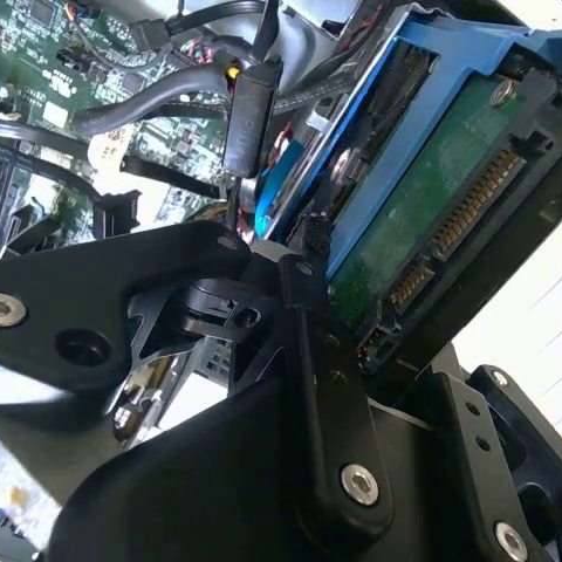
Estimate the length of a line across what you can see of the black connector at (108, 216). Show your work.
True size: about 1.3 cm
Edges: (94, 219), (136, 211)
Size in pixels = sqrt((136 - 94)^2 + (219 - 211)^2) = 43 px
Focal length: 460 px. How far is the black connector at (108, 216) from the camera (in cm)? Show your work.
Depth = focal length * true size / size in pixels = 460 * 1.3 / 43 = 13.9 cm
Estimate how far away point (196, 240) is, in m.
0.10
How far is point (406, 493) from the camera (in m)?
0.07
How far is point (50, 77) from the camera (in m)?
0.28
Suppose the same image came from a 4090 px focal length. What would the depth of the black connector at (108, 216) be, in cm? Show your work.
Depth = focal length * true size / size in pixels = 4090 * 1.3 / 43 = 123.7 cm
